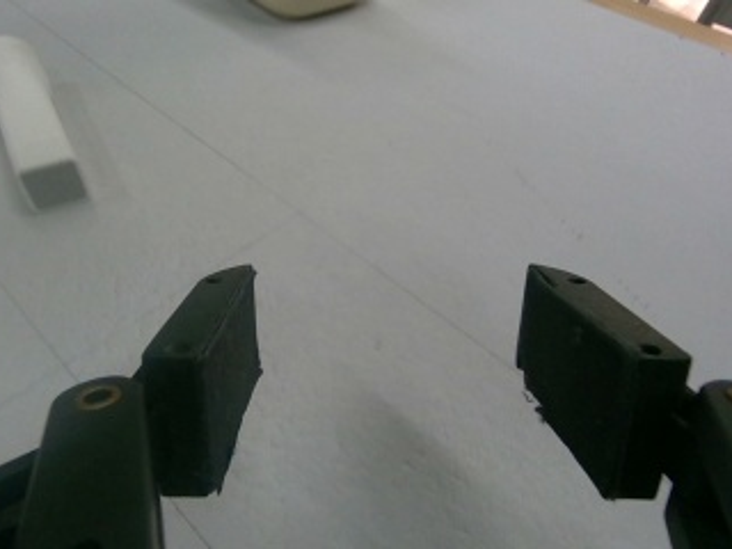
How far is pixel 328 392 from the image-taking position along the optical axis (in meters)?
0.141

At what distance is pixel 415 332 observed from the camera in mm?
158

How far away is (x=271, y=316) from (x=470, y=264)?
73mm

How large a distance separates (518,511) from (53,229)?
6.68 inches

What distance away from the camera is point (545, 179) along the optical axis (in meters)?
0.217

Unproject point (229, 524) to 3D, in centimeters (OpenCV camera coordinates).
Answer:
(-3.2, 5.9, 11.6)

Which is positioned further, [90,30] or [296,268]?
[90,30]

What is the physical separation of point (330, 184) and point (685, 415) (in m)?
0.152

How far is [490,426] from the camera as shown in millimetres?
141

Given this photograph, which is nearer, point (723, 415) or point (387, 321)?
point (723, 415)

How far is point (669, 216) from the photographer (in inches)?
8.30

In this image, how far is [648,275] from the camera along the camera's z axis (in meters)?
0.187

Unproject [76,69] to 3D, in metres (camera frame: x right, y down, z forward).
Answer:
(-0.140, -0.099, 0.233)

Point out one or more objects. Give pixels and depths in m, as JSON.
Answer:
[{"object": "white tube", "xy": [33, 124], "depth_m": 0.170}]

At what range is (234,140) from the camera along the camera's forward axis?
0.687 feet

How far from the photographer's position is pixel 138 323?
14.8cm

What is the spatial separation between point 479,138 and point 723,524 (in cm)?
19.4

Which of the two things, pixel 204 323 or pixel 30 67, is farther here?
pixel 30 67
